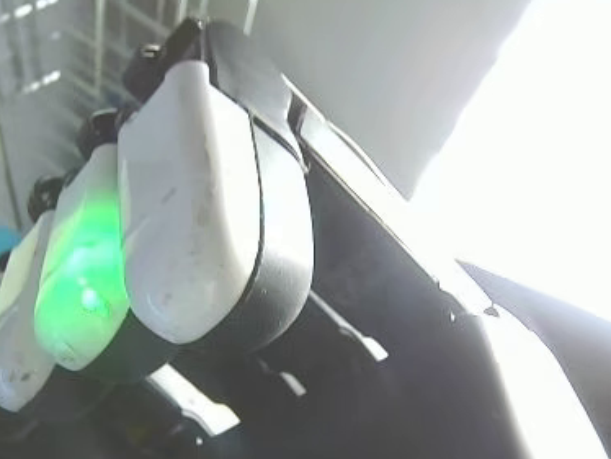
How far does the surface at column 574, row 77 sit from the surface at column 72, row 49? No need to be exact. Use a full sentence. -> The segment joining the surface at column 72, row 49 and the surface at column 574, row 77 has a length of 373 millimeters.
How far does the surface at column 23, row 124 sit from the surface at column 85, row 61? No need to be exact. Use a full sentence. -> The segment joining the surface at column 85, row 61 and the surface at column 23, row 124 has a length of 71 millimeters.
How far does the surface at column 48, row 80 sit from the surface at column 23, row 15? No need to be exact. Use a full sentence. -> The segment joining the surface at column 23, row 15 and the surface at column 48, row 80 has a length of 63 millimeters.
Quick one: depth of the surface at column 23, row 15? No need to be exact. Use a full sentence. -> The surface at column 23, row 15 sits 355 millimeters from the camera.
